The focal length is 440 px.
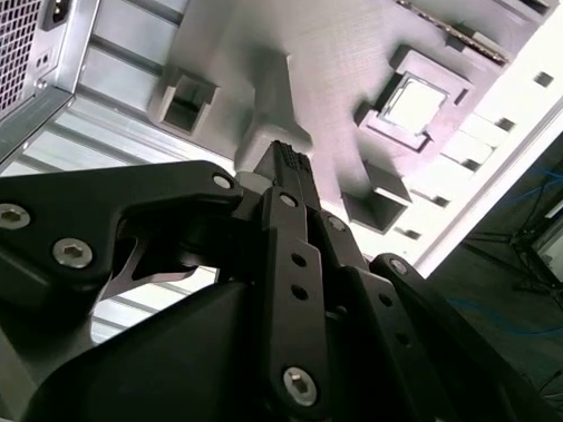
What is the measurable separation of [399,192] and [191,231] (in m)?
0.255

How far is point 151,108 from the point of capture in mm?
330

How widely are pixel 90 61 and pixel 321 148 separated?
18.5 centimetres

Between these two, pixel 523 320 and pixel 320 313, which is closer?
pixel 320 313

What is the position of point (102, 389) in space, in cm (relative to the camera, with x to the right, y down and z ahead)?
(-2.4, 2.4, 5.7)

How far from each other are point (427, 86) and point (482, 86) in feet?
0.148

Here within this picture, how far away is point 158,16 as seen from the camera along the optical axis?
0.295 metres

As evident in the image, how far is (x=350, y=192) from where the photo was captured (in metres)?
0.376

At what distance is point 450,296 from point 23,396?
1701mm

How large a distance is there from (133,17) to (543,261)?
4.195 feet

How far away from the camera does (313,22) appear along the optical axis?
0.297 m

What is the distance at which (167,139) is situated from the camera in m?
0.347

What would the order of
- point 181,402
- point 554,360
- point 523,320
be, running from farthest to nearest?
point 554,360 → point 523,320 → point 181,402

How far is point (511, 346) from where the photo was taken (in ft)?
5.866

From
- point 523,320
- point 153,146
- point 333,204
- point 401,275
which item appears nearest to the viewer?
point 401,275

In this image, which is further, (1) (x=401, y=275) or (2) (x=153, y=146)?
(2) (x=153, y=146)

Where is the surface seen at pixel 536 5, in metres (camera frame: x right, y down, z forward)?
(0.158, -0.128, 0.279)

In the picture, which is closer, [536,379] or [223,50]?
[223,50]

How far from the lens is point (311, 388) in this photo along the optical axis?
6.8cm

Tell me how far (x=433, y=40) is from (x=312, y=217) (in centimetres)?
23.3

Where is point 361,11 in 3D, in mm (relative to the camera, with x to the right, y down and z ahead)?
(53, -133, 294)

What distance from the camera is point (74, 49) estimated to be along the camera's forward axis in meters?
0.295

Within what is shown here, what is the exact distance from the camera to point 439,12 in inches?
11.67
